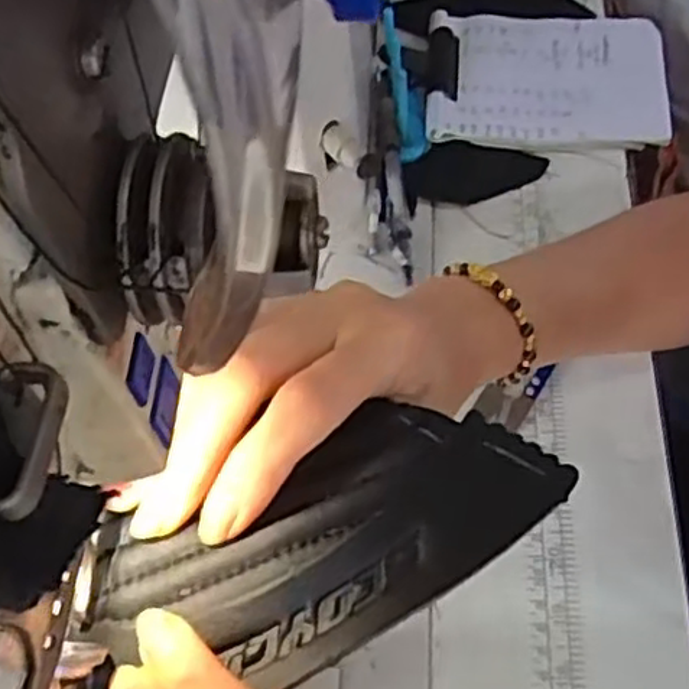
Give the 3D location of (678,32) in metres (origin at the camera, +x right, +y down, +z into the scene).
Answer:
(0.215, -0.201, 0.540)

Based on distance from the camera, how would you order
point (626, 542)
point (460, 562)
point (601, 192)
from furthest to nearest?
1. point (601, 192)
2. point (626, 542)
3. point (460, 562)

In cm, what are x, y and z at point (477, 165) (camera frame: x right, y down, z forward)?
(7.9, -10.7, 51.0)

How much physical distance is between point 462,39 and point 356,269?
172 mm

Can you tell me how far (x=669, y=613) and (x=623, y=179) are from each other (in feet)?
0.785

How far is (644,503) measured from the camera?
0.402m

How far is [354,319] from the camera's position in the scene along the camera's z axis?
0.837 feet

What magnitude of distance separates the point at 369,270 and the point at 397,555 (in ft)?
0.930

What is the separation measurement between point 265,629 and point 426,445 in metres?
0.062

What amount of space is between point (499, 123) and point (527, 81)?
36mm

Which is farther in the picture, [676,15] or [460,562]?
[676,15]

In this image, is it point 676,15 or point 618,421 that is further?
point 676,15

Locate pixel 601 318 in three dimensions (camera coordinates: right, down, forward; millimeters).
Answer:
(109, -11, 361)

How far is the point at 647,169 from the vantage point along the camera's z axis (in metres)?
0.498

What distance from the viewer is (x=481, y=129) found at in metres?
0.510

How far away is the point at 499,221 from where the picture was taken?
495 mm

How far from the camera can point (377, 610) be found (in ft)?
0.704

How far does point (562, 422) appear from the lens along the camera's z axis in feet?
1.410

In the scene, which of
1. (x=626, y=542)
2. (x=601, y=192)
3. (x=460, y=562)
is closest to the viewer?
(x=460, y=562)

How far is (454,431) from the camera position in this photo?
239 mm

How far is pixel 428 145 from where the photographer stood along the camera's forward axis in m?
0.521

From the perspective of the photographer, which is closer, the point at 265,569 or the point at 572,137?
the point at 265,569

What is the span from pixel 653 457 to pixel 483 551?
0.745 feet
